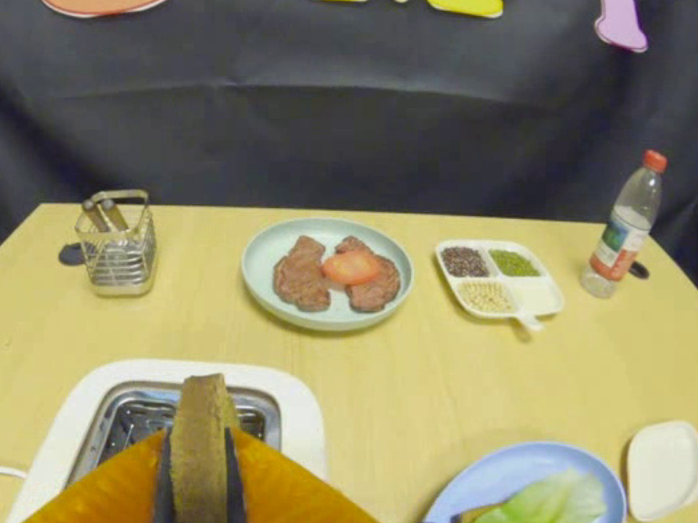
The white toaster at pixel 303,416 is how far from the camera? 178 millimetres
What's the depth to the spot at 450,180? 796 millimetres
distance camera the spot at 84,91 560 millimetres
